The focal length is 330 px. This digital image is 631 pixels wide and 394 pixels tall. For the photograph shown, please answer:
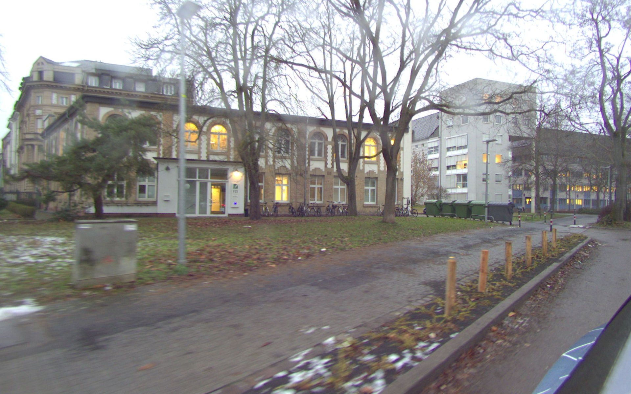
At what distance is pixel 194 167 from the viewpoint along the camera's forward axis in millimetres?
23880

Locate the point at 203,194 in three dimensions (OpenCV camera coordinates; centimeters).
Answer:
(-795, 8, 2402)

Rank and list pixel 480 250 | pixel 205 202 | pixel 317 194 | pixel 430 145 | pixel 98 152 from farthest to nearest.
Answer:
pixel 430 145, pixel 317 194, pixel 205 202, pixel 98 152, pixel 480 250

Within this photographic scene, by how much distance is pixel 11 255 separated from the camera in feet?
22.9

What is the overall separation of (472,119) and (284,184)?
3907cm

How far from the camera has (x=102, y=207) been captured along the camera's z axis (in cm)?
1764

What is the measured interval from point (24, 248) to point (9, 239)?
2.01 metres

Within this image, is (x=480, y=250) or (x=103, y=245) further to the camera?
(x=480, y=250)

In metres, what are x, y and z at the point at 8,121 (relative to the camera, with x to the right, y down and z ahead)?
(-60.43, -13.84, 65.13)

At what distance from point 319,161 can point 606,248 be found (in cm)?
1920

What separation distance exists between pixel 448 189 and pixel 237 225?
49140 millimetres

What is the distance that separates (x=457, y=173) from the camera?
53934mm

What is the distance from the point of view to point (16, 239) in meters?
9.27

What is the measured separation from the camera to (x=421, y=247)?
29.1ft

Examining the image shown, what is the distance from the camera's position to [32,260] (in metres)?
6.43

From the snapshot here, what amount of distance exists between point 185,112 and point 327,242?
5.01 m

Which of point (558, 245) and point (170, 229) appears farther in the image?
point (170, 229)

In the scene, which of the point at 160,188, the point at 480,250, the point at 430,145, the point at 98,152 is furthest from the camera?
the point at 430,145

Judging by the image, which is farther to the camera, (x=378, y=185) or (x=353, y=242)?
(x=378, y=185)

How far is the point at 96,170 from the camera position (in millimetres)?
15848

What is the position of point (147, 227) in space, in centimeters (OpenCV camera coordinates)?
(-660, 134, 1311)

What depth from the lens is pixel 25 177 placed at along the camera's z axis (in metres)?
14.6

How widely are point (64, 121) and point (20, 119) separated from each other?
39521 mm
